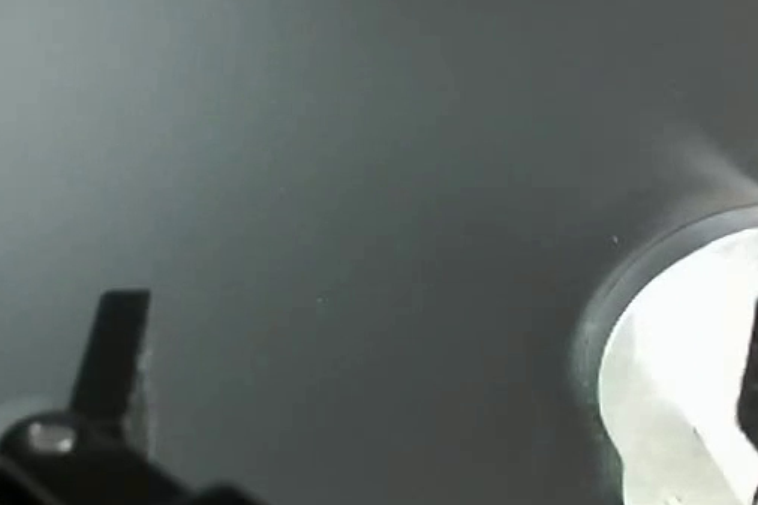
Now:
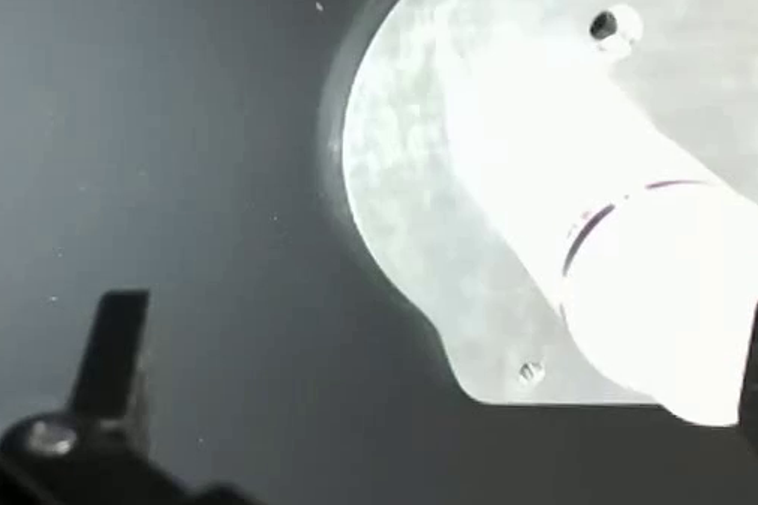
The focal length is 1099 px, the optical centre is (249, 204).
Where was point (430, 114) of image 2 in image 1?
[674, 332]
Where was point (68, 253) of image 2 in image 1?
[382, 356]
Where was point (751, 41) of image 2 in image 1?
out of view
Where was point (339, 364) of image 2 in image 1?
[534, 464]
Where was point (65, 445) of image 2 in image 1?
on the gripper
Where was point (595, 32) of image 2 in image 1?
out of view
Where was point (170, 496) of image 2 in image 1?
on the gripper
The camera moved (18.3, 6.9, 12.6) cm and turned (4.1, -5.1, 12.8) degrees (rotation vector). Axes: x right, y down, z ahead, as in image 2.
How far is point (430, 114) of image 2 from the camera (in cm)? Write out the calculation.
Same point in image 1: (674, 332)
Lens distortion: small
Without the rotation = (674, 332) rotated by (-4.1, 5.1, -12.8) degrees = (822, 305)
Parallax in x = 822 − 430 = 392 px
Pixels from centre = 822 − 249 = 573 px
Depth = (focal length × move right − pixels from centre × move ahead) ÷ parallax = (1099 × 18.3 − 573 × 12.6) ÷ 392 = (20111.7 − 7219.8) ÷ 392 = 12891.9 ÷ 392 = 32.9 cm
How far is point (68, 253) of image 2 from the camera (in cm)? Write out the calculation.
Same point in image 1: (382, 356)
Lens distortion: small
Without the rotation = (382, 356) rotated by (-4.1, 5.1, -12.8) degrees = (524, 394)
Parallax in x = 524 − 68 = 456 px
Pixels from centre = 524 − 249 = 275 px
Depth = (focal length × move right − pixels from centre × move ahead) ÷ parallax = (1099 × 18.3 − 275 × 12.6) ÷ 456 = (20111.7 − 3465) ÷ 456 = 16646.7 ÷ 456 = 36.5 cm
